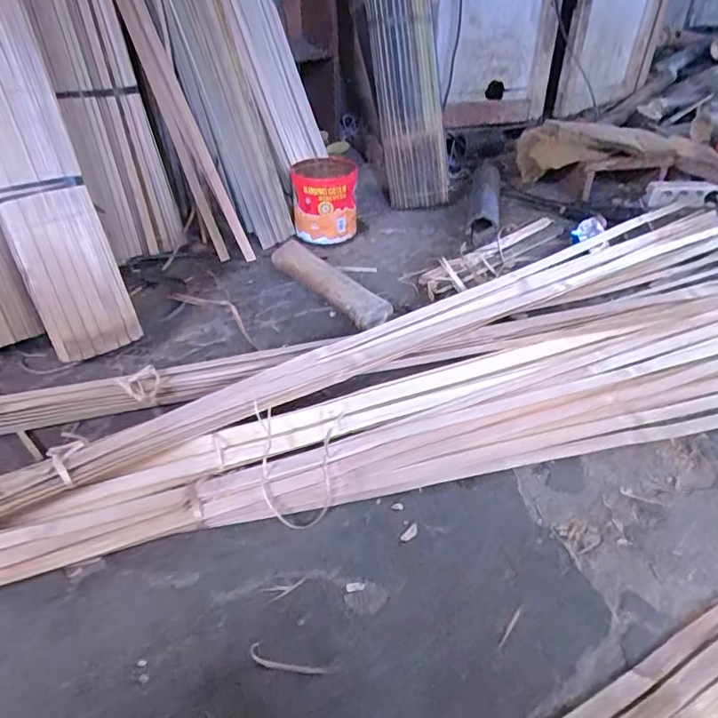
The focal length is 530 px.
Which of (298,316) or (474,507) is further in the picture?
(298,316)

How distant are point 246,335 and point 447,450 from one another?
42.7 centimetres

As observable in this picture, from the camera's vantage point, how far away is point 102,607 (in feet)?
1.92

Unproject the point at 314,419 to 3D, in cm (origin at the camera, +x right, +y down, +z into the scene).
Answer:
(-6.5, 8.8, 77.6)

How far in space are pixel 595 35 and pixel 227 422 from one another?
1.64 m

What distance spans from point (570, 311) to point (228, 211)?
2.896 ft

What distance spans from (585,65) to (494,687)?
1767 mm

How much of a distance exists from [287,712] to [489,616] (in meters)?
0.23

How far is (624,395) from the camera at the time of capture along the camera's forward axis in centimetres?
83.6

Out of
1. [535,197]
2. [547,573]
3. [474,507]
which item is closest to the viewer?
[547,573]

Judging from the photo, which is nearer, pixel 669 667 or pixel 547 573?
pixel 669 667

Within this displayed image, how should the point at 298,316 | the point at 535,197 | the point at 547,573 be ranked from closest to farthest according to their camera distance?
the point at 547,573 → the point at 298,316 → the point at 535,197

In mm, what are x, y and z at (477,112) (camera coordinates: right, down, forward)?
(363, -754, 1635)

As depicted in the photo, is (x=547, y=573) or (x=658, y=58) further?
(x=658, y=58)

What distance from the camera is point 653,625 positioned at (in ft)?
1.89

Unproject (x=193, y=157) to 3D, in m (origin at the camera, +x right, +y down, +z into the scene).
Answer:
(-0.404, -0.491, 1.304)

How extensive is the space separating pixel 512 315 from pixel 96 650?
0.79m

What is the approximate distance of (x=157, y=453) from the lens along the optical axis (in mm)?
712

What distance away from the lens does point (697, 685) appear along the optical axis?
0.52m

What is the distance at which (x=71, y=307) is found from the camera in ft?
2.90

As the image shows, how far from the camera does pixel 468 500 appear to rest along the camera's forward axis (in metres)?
0.70

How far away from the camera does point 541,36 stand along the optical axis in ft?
4.85

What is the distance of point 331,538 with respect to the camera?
654 millimetres
